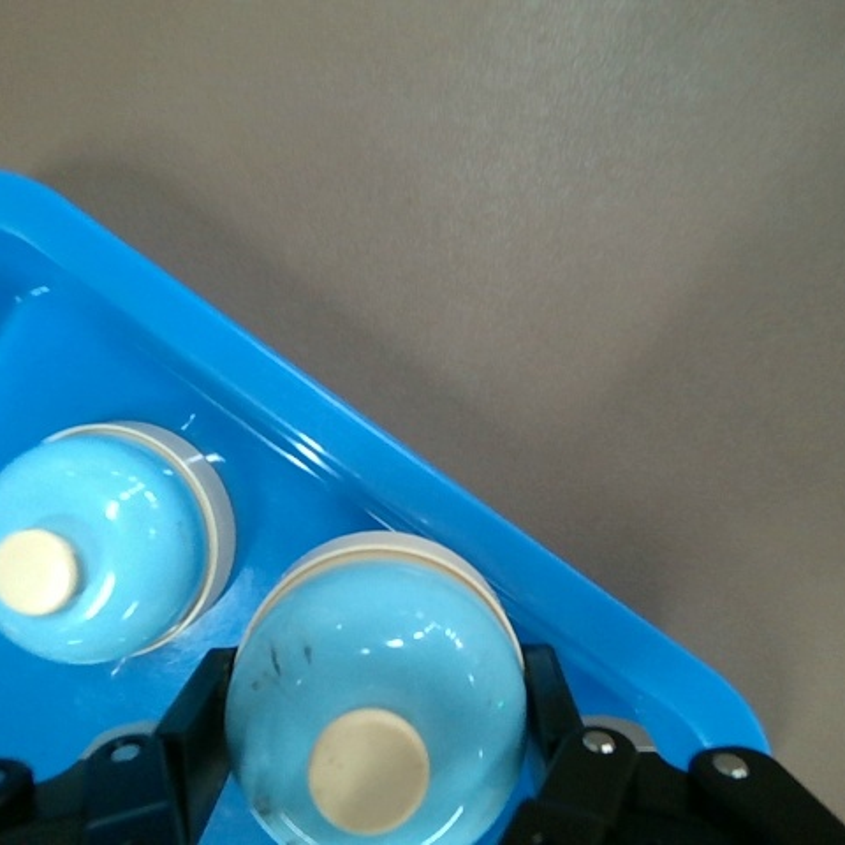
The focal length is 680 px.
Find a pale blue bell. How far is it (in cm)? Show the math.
Pixel: (372, 696)
Edge pixels: (229, 688), (525, 688)
Apparent span = 525 − 229 = 296 px
Real span ≈ 5.4 cm
Distance = focal length × real span / apparent span = 680 × 5.4 / 296 = 12.4 cm
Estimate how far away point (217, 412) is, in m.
0.19
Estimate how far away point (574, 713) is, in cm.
12.4
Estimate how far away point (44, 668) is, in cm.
20.1
